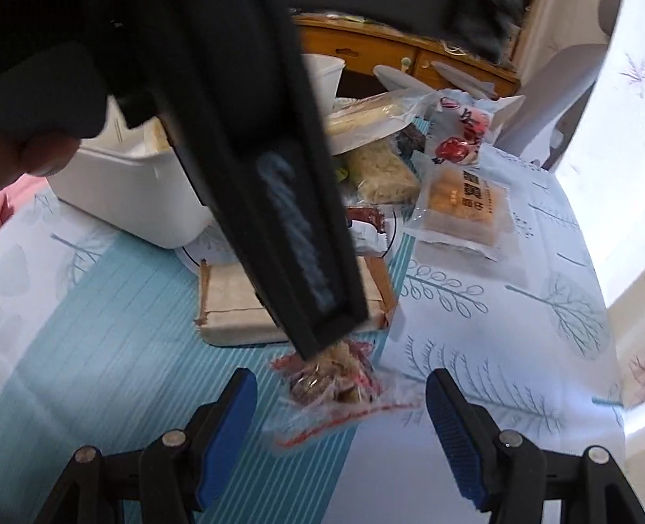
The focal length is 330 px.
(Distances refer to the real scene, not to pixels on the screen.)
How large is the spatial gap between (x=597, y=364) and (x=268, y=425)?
0.271 meters

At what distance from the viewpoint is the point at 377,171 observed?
28.2 cm

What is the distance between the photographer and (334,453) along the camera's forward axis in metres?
0.150

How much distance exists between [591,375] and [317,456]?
0.755ft

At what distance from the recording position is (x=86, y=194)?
22.5cm

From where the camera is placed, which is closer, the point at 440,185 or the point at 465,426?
the point at 465,426

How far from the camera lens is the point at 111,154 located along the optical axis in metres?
0.171

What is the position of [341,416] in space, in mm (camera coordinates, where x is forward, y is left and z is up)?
(136, -8, -70)

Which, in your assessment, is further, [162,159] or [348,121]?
[348,121]

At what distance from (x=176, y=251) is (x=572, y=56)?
0.822 meters

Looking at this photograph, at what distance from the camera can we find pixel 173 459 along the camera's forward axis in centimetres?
6.5

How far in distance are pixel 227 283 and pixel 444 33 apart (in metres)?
0.181

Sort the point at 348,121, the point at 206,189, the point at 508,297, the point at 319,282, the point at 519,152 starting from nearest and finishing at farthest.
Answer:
the point at 206,189 → the point at 319,282 → the point at 508,297 → the point at 348,121 → the point at 519,152

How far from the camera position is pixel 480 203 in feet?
0.812

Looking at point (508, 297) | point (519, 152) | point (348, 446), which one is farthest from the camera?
point (519, 152)

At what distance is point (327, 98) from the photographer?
36.1cm

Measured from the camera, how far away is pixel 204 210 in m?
0.232

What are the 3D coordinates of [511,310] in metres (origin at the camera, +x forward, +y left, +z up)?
(0.228, -0.152, -0.037)

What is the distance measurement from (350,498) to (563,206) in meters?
0.449

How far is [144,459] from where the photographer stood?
0.209ft

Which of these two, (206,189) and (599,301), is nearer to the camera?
(206,189)

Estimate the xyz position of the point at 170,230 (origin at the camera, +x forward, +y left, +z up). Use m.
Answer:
(0.216, 0.110, 0.024)

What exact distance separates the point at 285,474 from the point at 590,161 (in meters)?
0.531
